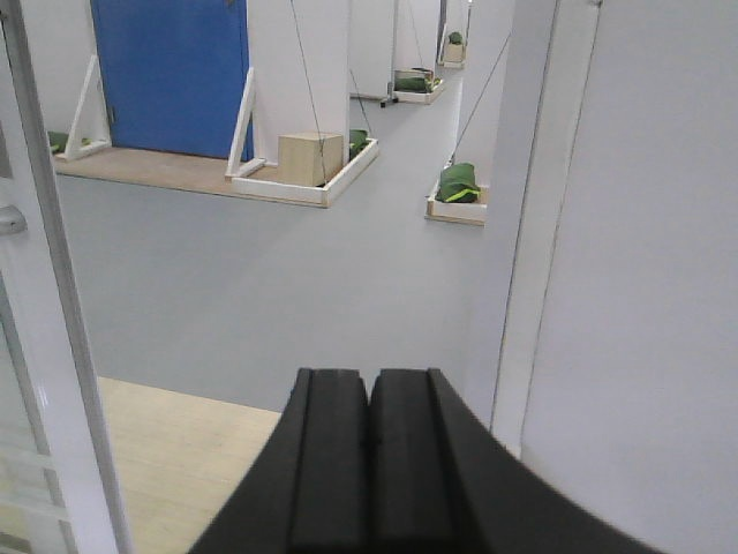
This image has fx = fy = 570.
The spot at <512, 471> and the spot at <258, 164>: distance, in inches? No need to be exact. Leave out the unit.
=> 137
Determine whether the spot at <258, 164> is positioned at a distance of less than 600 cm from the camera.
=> yes
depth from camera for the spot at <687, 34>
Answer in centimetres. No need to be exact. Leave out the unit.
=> 43
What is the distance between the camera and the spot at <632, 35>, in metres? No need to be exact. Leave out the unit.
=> 0.44
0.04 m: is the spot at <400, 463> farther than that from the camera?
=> yes
